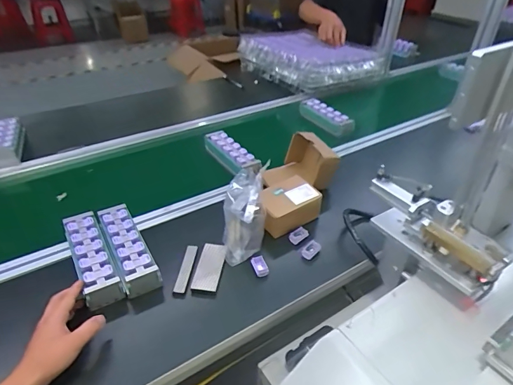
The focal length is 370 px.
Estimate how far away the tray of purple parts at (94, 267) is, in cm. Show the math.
Endpoints: (77, 214), (107, 305)
True span ~ 16.1 cm
Span in pixels = sqrt((107 - 77)**2 + (305 - 214)**2) = 96 px
Distance = focal length * true span / span in pixels = 370 * 16.1 / 96 = 62.1 cm
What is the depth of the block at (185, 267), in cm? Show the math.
Endpoints: (193, 245), (178, 294)
True span ~ 8.9 cm
Span in pixels = sqrt((193 - 178)**2 + (294 - 245)**2) = 51 px
Distance = focal length * true span / span in pixels = 370 * 8.9 / 51 = 64.6 cm
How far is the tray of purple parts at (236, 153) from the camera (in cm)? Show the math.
Endpoints: (207, 134), (256, 172)
True span ~ 15.9 cm
Span in pixels = sqrt((256 - 207)**2 + (172 - 134)**2) = 62 px
Distance = focal length * true span / span in pixels = 370 * 15.9 / 62 = 94.9 cm
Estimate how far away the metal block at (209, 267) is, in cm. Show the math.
Endpoints: (216, 244), (203, 291)
True span ~ 8.6 cm
Span in pixels = sqrt((216 - 203)**2 + (291 - 244)**2) = 49 px
Distance = focal length * true span / span in pixels = 370 * 8.6 / 49 = 64.9 cm
